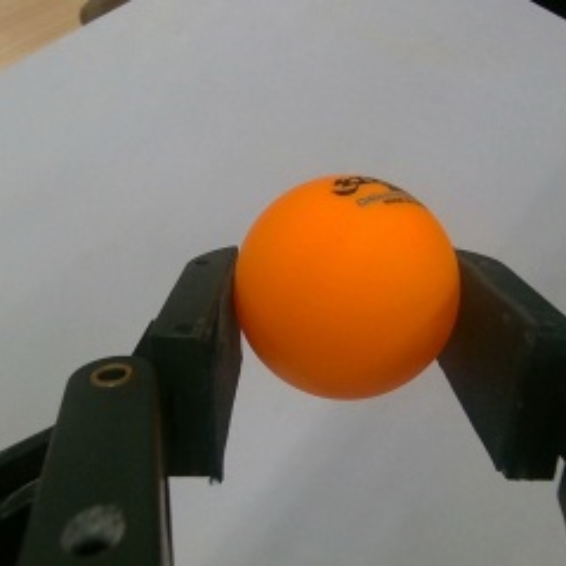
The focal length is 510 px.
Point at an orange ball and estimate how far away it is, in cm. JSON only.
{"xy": [347, 284], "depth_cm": 8.2}
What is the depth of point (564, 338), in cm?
7.2
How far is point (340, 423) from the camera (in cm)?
23.1
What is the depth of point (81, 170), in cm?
27.4
